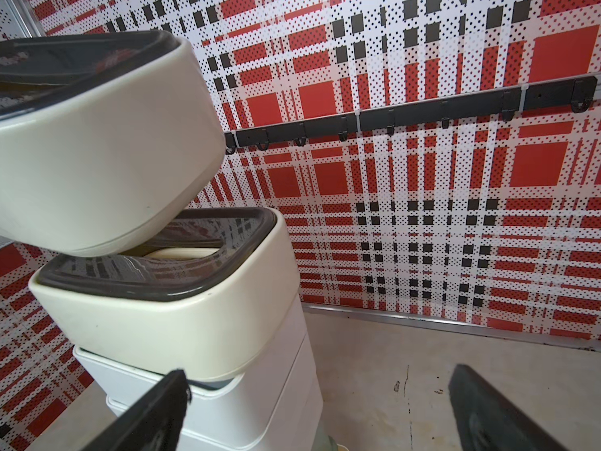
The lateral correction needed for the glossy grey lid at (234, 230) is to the left.
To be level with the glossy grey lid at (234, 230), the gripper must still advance twelve centimetres.
